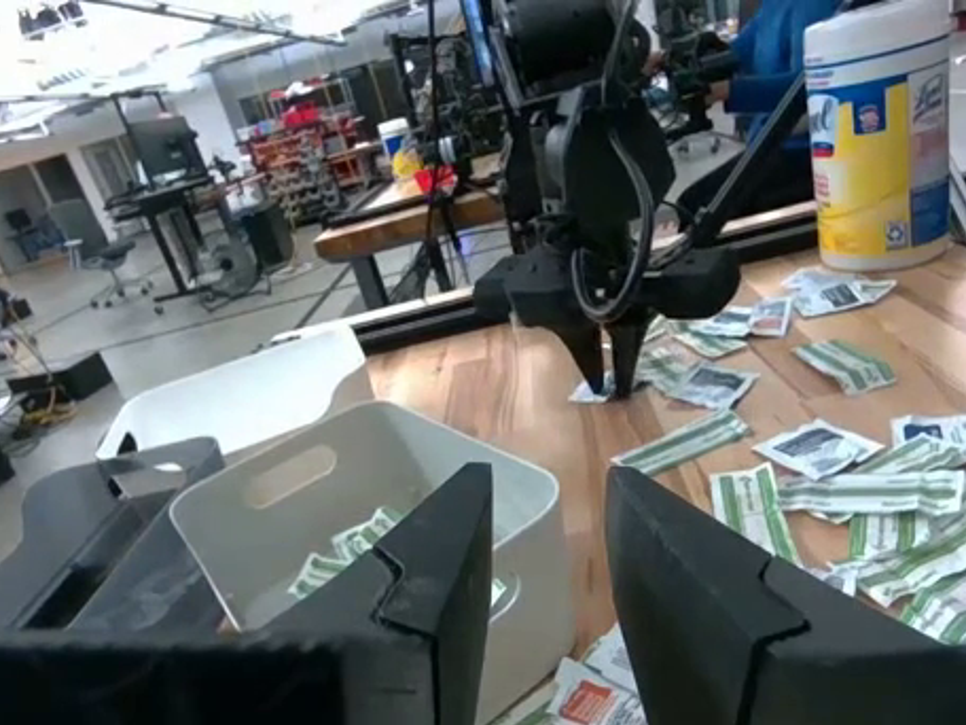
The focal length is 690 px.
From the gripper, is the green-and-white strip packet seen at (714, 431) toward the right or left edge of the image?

right

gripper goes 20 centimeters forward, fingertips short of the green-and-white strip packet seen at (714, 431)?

yes

